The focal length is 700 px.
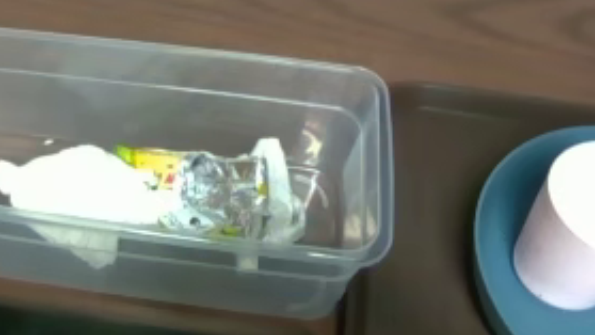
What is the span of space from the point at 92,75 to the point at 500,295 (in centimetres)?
28.3

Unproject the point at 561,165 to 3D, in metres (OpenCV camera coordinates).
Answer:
(0.140, -0.001, 0.412)

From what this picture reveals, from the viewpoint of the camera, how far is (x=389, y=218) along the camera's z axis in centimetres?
36.3

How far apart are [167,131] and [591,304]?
10.87 inches

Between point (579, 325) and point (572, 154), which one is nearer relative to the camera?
point (572, 154)

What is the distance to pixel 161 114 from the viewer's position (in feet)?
1.488

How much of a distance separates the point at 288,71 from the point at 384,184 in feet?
0.319

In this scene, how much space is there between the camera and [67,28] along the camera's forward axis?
0.549 meters

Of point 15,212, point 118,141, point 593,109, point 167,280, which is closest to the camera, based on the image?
point 15,212

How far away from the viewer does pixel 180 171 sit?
43.1cm

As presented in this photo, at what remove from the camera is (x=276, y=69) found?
0.425 m

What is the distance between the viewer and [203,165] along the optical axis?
43.3 centimetres

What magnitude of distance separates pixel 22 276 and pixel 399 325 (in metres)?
0.234

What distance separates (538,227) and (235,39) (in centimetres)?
27.1

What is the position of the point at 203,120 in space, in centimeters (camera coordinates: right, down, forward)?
(-6.3, -3.1, 45.4)

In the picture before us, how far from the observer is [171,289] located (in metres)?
0.409

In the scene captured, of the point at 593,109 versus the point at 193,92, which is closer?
the point at 193,92

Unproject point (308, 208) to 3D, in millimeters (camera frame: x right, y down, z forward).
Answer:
(5, 26, 459)

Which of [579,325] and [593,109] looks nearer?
[579,325]

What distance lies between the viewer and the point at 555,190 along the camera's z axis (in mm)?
403

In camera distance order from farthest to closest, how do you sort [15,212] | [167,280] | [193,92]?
[193,92] → [167,280] → [15,212]

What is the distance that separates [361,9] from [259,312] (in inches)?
11.47

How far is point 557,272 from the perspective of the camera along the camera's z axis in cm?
41.7
